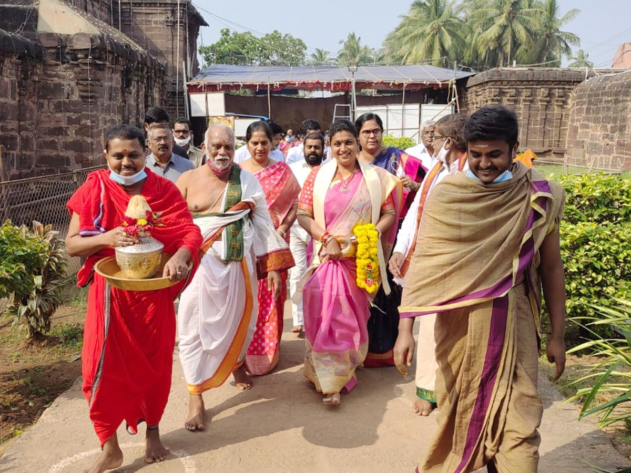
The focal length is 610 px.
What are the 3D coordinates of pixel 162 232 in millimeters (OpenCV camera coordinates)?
(-810, -24, 3217)

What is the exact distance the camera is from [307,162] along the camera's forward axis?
20.2 ft

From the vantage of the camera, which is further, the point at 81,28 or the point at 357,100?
the point at 357,100

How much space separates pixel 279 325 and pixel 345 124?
1.66 meters

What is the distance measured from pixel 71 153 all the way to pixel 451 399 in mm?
10302

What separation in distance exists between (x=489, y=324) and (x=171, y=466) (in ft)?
6.27

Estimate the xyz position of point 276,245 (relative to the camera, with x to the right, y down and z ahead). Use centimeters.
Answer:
(-28, 6, 438)

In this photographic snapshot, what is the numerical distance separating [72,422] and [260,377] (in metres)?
1.42

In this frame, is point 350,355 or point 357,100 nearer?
point 350,355

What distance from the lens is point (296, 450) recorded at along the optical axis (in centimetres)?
353

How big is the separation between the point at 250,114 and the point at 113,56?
43.8ft

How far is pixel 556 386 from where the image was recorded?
4.47 meters

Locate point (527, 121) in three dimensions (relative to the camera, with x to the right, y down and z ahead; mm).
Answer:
(7079, -3851, 20234)

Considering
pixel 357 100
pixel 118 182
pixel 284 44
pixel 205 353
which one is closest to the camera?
pixel 118 182

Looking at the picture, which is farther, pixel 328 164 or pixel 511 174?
pixel 328 164

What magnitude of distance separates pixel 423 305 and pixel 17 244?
11.1 ft

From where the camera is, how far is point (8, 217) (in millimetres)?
6172

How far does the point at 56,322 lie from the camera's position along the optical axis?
596 centimetres

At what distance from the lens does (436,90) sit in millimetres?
25094

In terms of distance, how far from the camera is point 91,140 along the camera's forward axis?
1129 centimetres

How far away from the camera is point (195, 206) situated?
13.6 feet

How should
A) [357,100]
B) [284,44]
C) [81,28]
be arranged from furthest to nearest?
[284,44]
[357,100]
[81,28]

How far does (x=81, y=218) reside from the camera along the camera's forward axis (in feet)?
10.1
